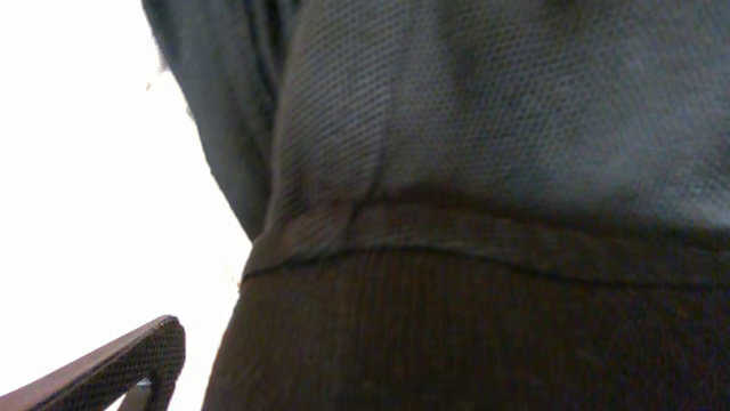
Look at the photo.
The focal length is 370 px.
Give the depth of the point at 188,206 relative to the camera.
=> 18.8 centimetres
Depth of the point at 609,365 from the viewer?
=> 6.4 centimetres
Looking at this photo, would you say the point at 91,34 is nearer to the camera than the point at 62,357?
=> Yes
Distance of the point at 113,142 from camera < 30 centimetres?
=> Yes
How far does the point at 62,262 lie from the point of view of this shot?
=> 18.3 centimetres
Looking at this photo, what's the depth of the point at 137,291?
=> 19.5 centimetres
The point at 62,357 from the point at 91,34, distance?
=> 16.7 centimetres
